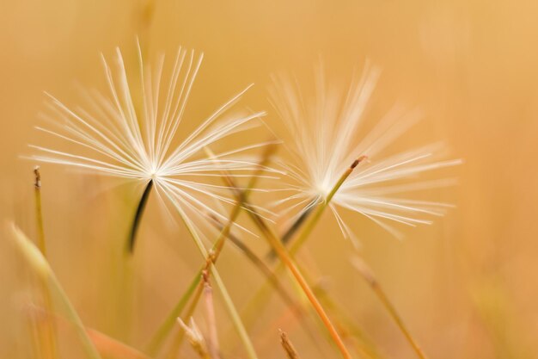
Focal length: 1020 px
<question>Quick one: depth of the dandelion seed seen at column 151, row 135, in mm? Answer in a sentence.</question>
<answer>The camera sees the dandelion seed seen at column 151, row 135 at a depth of 60 millimetres.</answer>
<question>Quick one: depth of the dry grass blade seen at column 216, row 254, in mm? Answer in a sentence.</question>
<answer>The camera sees the dry grass blade seen at column 216, row 254 at a depth of 52 millimetres.</answer>
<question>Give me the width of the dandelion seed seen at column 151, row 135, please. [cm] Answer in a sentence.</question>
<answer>From the image, the width of the dandelion seed seen at column 151, row 135 is estimated at 1.4 centimetres.</answer>
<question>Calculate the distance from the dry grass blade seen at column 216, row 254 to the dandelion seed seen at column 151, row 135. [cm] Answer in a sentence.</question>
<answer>The dandelion seed seen at column 151, row 135 lies at a distance from the dry grass blade seen at column 216, row 254 of about 1.1 centimetres.</answer>
